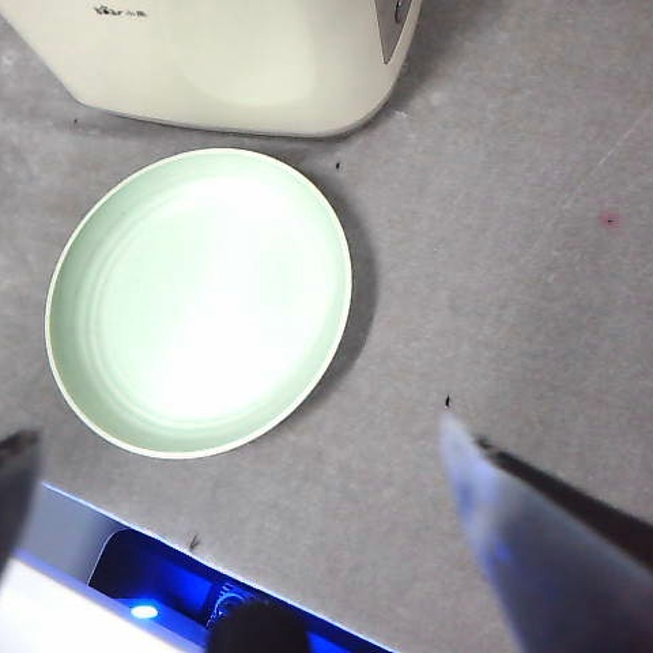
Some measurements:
Straight-line range from the fingertips to the plate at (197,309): ten inches.
